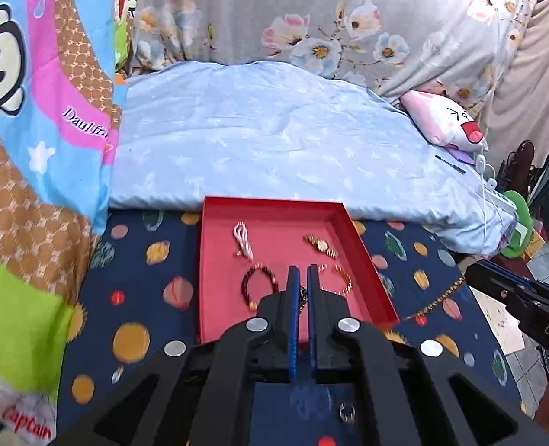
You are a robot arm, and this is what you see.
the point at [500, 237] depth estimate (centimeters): 63.4
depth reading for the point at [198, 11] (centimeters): 75.7
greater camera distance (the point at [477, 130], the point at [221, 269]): point at [477, 130]
